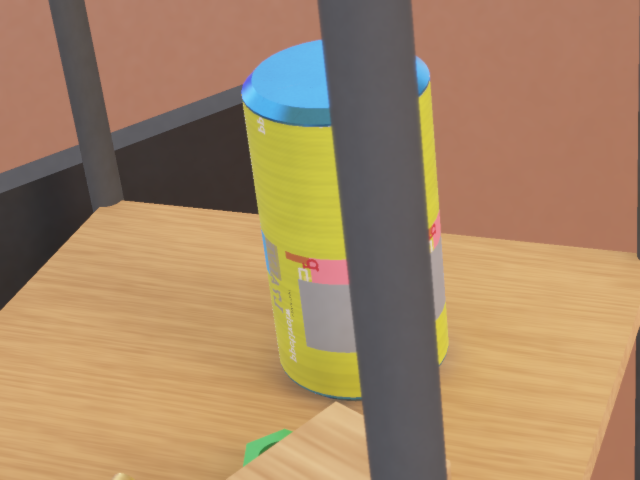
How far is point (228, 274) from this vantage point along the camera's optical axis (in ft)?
2.060

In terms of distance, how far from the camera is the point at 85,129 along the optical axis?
67.1 cm

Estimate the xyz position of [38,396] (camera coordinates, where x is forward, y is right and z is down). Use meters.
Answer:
(0.565, -0.110, 0.061)

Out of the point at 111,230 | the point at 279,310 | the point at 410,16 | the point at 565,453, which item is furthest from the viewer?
the point at 111,230

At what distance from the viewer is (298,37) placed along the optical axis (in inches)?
145.59

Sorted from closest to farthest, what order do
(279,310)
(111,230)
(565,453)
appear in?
(565,453) < (279,310) < (111,230)

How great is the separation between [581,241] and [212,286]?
2168mm

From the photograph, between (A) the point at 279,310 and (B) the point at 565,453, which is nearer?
(B) the point at 565,453

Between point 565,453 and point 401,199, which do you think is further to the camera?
point 565,453

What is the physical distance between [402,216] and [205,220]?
42.0 cm

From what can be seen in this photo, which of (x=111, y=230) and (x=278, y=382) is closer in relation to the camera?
(x=278, y=382)

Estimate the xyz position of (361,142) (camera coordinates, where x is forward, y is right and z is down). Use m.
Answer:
(0.248, 0.007, -0.017)

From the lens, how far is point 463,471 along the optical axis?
1.645 ft

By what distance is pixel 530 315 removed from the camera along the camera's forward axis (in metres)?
0.578

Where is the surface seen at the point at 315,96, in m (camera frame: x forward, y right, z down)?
(0.487, -0.002, -0.048)

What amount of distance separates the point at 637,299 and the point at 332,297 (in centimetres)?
13.9

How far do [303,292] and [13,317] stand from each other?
159 mm

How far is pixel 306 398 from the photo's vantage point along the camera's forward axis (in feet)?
1.792

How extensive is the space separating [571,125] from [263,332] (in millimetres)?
2618

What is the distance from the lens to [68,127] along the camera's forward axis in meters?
3.381

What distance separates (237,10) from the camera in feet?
12.796

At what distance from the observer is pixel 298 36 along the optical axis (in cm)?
370.4

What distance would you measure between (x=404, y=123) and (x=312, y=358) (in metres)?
0.293
